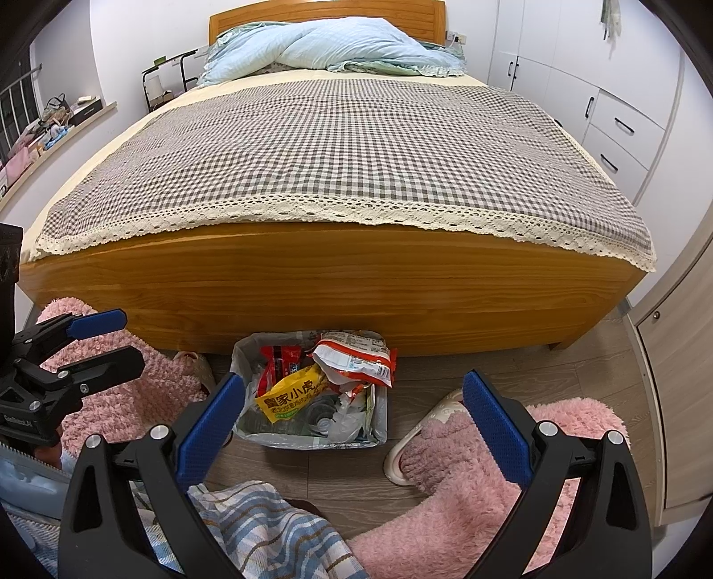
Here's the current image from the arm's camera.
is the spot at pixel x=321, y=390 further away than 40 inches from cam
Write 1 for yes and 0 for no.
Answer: 0
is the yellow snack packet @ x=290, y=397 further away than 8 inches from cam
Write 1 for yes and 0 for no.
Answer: 1
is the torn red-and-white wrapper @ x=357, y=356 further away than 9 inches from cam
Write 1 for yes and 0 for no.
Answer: 1
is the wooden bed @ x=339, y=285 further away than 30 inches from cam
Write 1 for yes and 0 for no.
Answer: 0
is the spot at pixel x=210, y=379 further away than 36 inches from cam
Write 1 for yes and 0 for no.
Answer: 0
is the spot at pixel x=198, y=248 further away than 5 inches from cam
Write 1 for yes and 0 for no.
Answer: 1
